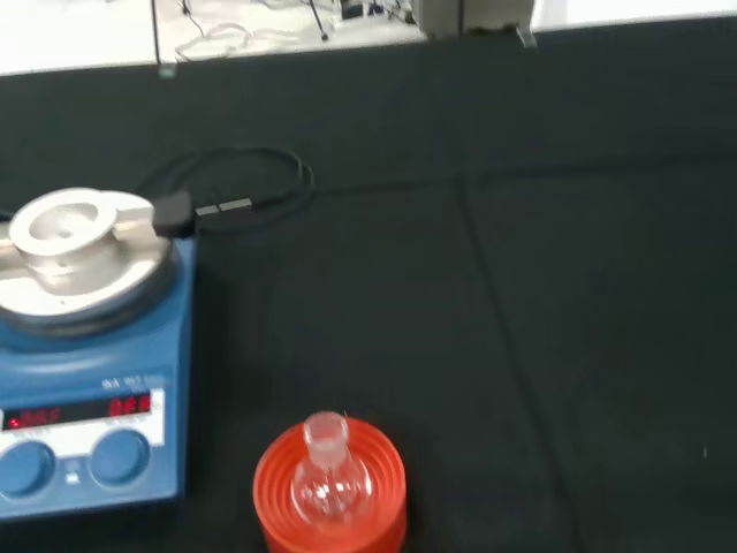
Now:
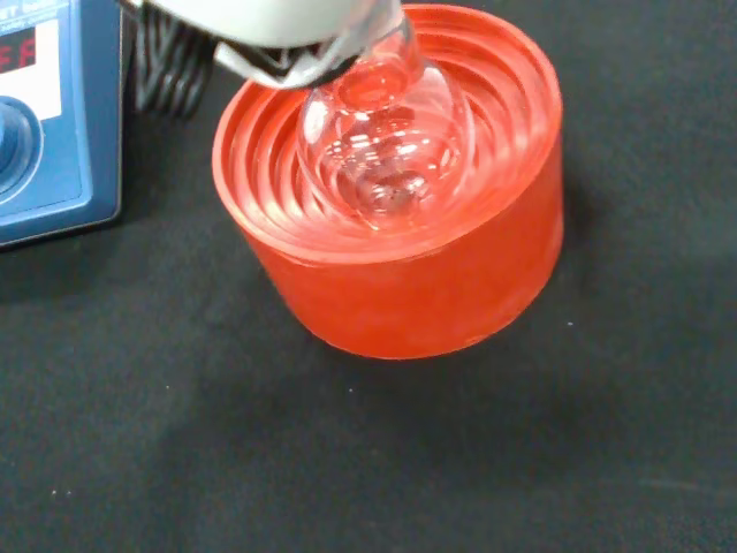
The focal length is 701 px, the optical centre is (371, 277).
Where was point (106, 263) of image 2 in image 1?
[174, 522]
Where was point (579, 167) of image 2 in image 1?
[416, 493]
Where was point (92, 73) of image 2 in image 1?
[179, 418]
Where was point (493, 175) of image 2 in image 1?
[376, 511]
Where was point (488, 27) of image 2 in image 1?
[378, 437]
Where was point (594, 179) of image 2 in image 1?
[421, 501]
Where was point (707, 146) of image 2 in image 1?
[471, 490]
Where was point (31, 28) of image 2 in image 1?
[148, 391]
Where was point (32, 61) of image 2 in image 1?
[148, 410]
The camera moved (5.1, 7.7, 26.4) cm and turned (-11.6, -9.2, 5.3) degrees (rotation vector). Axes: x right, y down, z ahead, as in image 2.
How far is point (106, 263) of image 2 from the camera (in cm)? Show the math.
In image 1: (174, 522)
Lens distortion: small
Without the rotation = (174, 522) rotated by (11.6, 9.2, -5.3) degrees = (313, 377)
Shift in x = 313 − 106 = 207 px
Pixels from centre = 313 − 371 = -58 px
Depth = (focal length × move right − pixels from centre × move ahead) ÷ shift = (701 × 5.1 − (-58) × 26.4) ÷ 207 = (3575.1 − (-1531.2)) ÷ 207 = 5106.3 ÷ 207 = 24.7 cm
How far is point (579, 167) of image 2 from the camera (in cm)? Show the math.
In image 1: (416, 493)
Lens distortion: small
Without the rotation = (416, 493) rotated by (11.6, 9.2, -5.3) degrees = (540, 338)
Shift in y = 338 − 167 = 171 px
Pixels from centre = 338 − 277 = 61 px
Depth = (focal length × move down − pixels from centre × move ahead) ÷ shift = (701 × 7.7 − 61 × 26.4) ÷ 171 = (5397.7 − 1610.4) ÷ 171 = 3787.3 ÷ 171 = 22.1 cm
